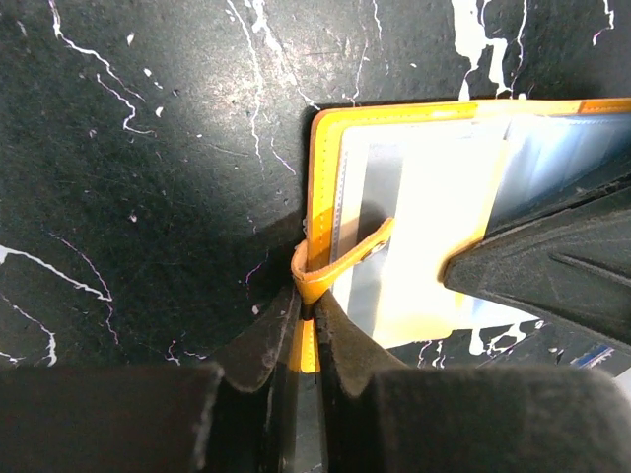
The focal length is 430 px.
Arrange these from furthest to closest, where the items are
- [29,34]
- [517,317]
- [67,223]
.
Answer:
[517,317] > [67,223] > [29,34]

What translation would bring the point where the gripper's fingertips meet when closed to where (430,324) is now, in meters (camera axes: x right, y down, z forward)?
(0.050, 0.017, 0.025)

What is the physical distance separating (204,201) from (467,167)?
0.282 ft

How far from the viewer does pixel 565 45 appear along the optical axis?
149mm

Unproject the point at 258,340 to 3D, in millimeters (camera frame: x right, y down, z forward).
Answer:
(-12, 23, 92)

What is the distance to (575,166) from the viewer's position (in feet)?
0.526

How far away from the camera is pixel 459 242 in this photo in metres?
0.156

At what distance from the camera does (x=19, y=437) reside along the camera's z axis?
3.0 cm

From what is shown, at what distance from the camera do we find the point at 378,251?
146 mm

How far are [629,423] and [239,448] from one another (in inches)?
1.47

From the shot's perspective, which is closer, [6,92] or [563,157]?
[6,92]

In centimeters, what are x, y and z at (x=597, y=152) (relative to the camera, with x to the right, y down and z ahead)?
(10.7, -3.2, 16.1)

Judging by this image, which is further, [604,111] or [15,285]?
[604,111]

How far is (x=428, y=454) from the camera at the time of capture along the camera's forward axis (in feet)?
0.096

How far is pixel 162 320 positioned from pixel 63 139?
0.061 metres

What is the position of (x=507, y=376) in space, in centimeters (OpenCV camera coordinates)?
(1.5, 1.1, 3.3)

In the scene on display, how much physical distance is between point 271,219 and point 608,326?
0.123 m

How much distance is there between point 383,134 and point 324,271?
44 mm

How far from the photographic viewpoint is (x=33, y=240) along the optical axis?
10.5cm

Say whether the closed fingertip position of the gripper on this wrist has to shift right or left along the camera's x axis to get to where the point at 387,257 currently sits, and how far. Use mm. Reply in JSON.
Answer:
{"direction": "right", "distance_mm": 29}

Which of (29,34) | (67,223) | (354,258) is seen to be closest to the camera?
(29,34)

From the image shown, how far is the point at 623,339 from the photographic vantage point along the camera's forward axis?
0.145m

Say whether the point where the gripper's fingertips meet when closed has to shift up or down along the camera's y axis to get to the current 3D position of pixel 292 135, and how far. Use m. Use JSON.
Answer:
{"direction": "up", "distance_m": 0.048}

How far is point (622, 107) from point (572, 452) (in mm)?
176

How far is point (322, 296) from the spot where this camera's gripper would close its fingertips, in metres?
0.021

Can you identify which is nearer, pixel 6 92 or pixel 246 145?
pixel 6 92

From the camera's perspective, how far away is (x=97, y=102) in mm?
97
